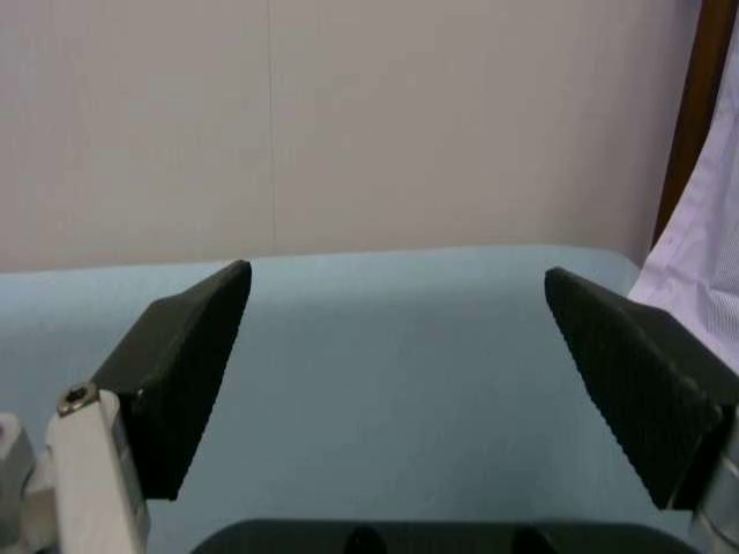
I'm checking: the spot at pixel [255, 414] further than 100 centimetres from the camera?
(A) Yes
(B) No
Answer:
(B) No
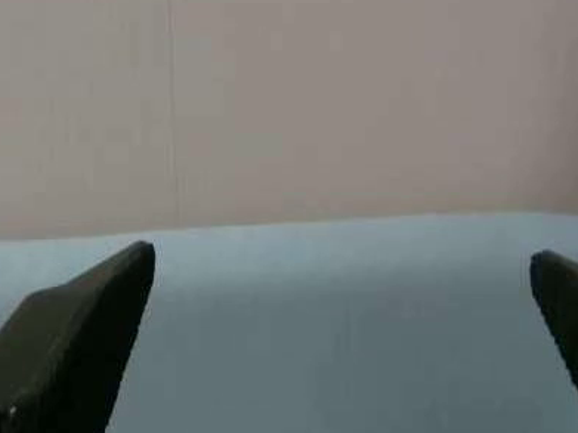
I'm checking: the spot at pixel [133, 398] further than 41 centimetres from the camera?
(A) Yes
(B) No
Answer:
(A) Yes
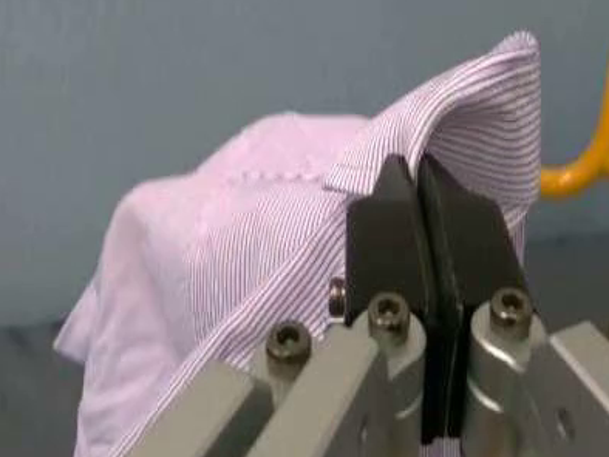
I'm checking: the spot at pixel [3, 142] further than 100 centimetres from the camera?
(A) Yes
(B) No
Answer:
(B) No
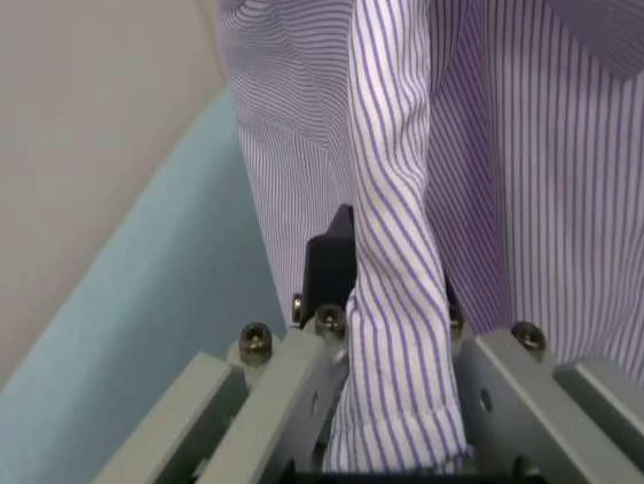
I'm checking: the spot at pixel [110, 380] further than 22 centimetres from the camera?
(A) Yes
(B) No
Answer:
(A) Yes
